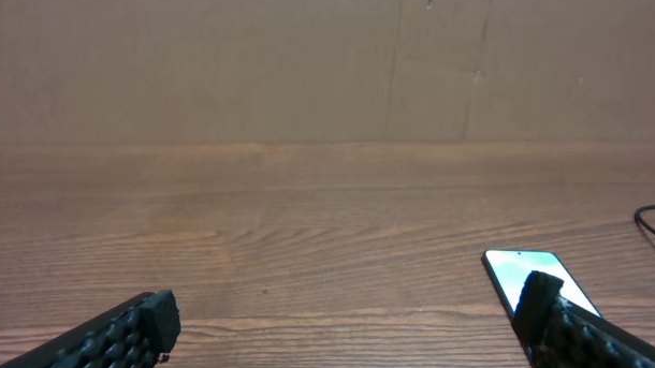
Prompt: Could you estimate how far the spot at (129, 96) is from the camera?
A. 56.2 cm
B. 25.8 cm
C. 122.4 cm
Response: A

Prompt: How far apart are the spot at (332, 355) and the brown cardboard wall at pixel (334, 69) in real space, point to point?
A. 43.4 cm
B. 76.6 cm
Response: A

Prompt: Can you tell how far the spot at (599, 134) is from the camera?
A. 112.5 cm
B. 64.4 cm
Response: B

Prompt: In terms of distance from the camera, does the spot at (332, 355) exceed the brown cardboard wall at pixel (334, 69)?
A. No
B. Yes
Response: A

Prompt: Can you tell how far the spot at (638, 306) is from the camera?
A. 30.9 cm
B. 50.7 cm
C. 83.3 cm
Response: A

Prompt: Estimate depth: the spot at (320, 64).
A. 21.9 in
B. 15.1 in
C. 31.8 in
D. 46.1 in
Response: A

